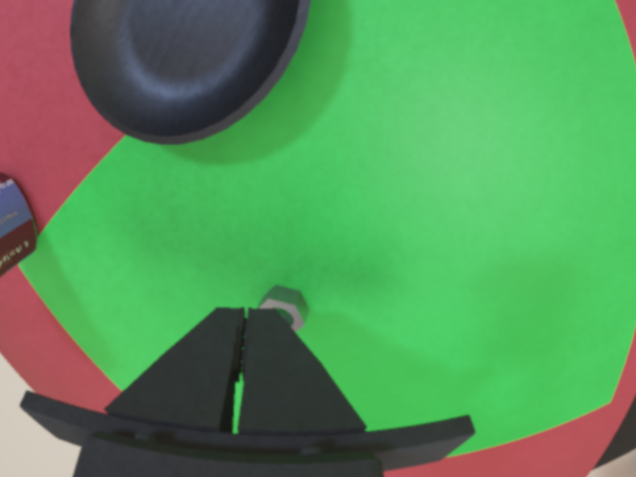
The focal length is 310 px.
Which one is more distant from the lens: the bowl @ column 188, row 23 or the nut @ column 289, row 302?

The nut is more distant.

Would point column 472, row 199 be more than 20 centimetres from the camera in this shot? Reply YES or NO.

NO

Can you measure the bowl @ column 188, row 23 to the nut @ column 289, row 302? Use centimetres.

Roughly 11.2 centimetres in a straight line.

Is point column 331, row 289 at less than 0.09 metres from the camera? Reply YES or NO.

NO

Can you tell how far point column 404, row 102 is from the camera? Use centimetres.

That's 9.1 centimetres.

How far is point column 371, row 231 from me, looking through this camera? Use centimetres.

Depth: 11.4 centimetres.

